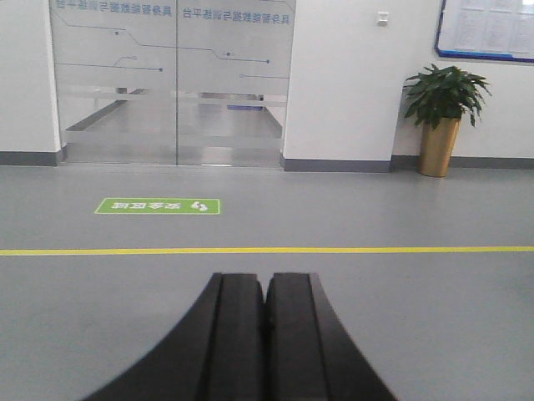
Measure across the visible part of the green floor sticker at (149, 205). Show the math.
Physical size ≈ 76.7 cm
Opposite edges: (98, 205), (220, 205)
Size in pixels = 220 - 98 = 122 px
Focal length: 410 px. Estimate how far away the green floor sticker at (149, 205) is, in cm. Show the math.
Depth = focal length · physical size / size in pixels = 410 · 76.7 / 122 = 257.8 cm
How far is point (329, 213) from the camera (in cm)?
268.9
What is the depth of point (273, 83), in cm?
337.3
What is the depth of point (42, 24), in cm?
300.3
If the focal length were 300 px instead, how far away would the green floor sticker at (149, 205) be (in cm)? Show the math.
Depth = focal length · physical size / size in pixels = 300 · 76.7 / 122 = 188.6 cm
